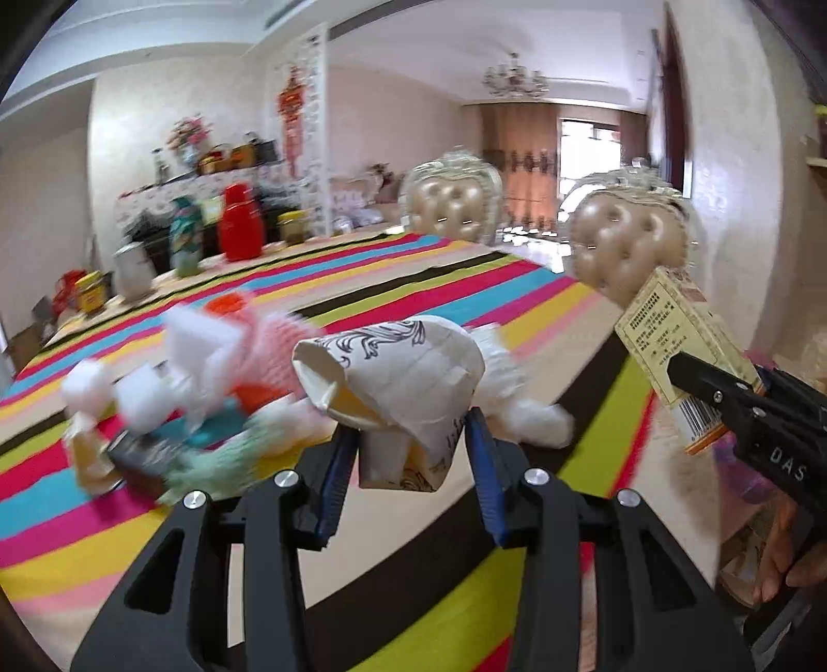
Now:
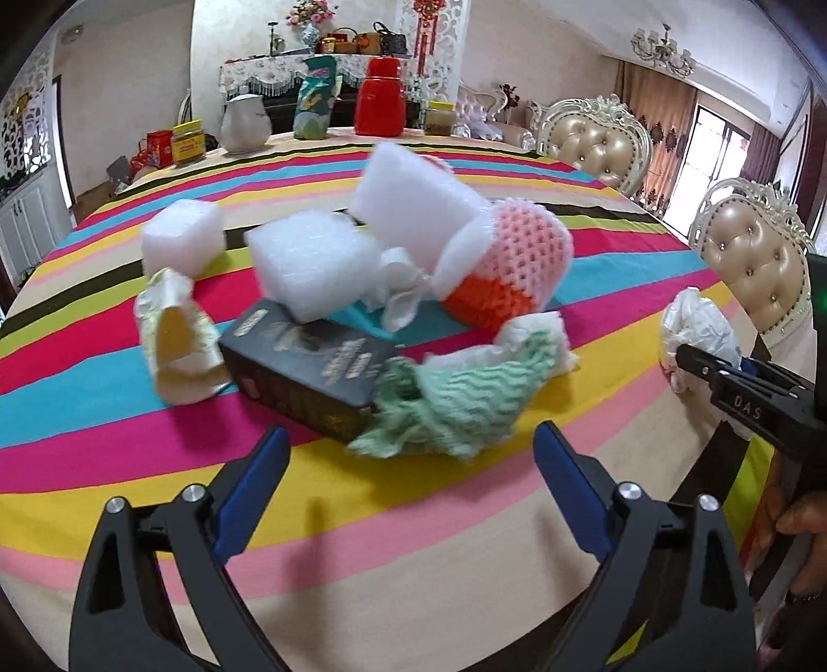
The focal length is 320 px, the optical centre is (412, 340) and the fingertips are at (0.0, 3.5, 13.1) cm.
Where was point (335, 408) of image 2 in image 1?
[153, 481]
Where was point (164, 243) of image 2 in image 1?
[75, 395]
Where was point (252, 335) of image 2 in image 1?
[119, 446]
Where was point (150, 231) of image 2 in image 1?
[65, 387]
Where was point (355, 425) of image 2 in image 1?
[161, 489]
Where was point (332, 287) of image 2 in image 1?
[149, 413]
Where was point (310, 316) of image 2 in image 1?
[143, 431]
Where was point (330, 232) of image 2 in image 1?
[149, 379]
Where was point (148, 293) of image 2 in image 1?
[68, 431]
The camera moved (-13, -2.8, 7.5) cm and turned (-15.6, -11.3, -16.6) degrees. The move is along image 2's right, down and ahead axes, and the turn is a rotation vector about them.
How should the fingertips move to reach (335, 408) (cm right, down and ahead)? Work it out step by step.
Same point in image 1: (153, 481)
Lens distortion: too large to triangulate
Depth ≈ 12.4 cm
Right of the camera = (x - centre x) × depth / focal length = (335 - 412) × 12.4 / 320 = -3.0 cm
Down from the camera = (y - centre y) × depth / focal length = (408 - 340) × 12.4 / 320 = 2.6 cm
From the fingertips = (right, down, depth) - fingertips = (-3.0, 2.6, 12.4) - (0.0, 3.5, 13.1) = (-3.0, -0.9, -0.7) cm
Between the fingers? maybe
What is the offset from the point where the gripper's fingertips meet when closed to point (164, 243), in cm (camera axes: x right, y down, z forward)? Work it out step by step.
Same point in image 1: (75, 395)
Lens distortion: too large to triangulate
Depth ≈ 18.7 cm
Right of the camera ≈ -19.7 cm
Down from the camera ≈ -7.7 cm
From the fingertips = (right, down, depth) - fingertips = (-19.7, -7.7, 18.7) - (0.0, 3.5, 13.1) = (-19.7, -11.2, 5.6) cm
Between the fingers? no
